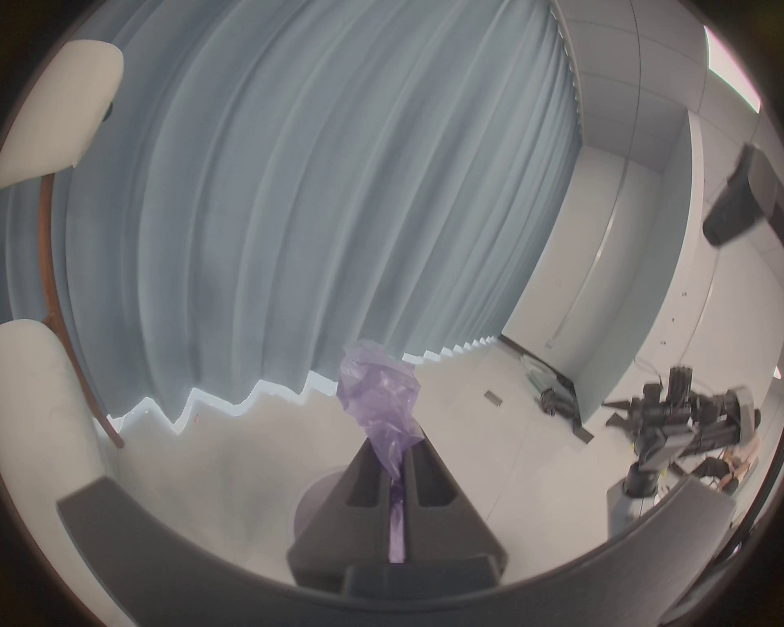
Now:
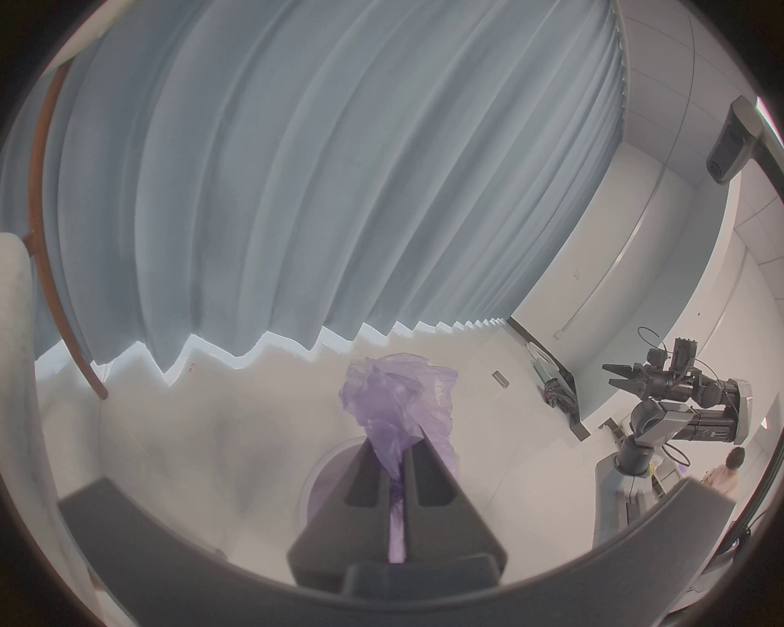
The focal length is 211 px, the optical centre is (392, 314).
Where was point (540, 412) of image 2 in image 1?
[538, 423]
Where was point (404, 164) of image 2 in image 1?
[361, 221]
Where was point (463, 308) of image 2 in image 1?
[448, 335]
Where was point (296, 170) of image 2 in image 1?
[266, 245]
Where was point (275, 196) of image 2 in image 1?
[251, 271]
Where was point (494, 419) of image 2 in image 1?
[488, 438]
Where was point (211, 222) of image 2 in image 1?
[202, 296]
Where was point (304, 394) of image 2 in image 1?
[297, 434]
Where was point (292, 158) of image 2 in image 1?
[261, 238]
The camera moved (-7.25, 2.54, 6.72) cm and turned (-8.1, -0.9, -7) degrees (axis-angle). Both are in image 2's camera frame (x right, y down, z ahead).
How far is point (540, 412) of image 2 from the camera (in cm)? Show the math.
In image 1: (538, 423)
Lens distortion: too large to triangulate
Depth ≈ 110.8 cm
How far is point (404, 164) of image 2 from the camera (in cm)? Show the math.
In image 1: (361, 221)
Lens distortion: too large to triangulate
Depth ≈ 46.8 cm
